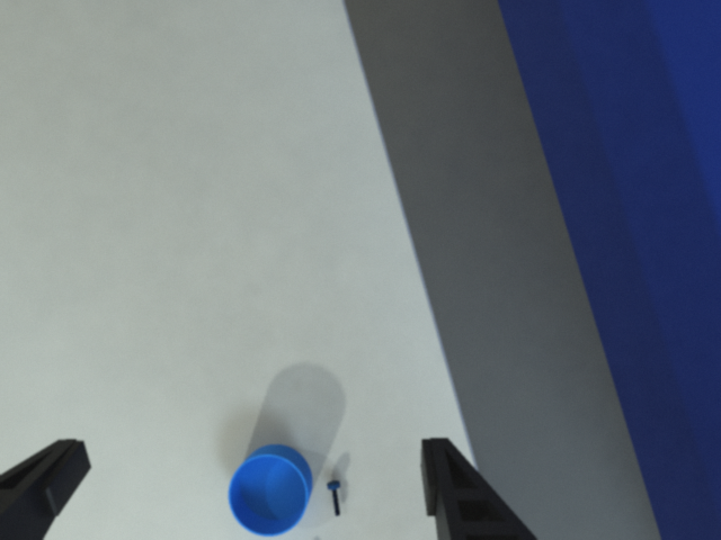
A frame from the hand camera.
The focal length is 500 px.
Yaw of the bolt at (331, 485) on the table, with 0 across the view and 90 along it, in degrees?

82

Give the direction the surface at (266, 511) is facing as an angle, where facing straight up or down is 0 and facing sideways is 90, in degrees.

1

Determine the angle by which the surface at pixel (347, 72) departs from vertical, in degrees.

90

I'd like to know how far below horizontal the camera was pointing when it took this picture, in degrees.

86

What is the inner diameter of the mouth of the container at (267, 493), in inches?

2.1

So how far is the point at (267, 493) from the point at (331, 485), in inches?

1.9

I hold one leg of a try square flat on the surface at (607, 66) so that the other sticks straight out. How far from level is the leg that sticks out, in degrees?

0

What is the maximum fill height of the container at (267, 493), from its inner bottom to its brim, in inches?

0.8

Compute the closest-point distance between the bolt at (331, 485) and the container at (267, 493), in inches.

0.4

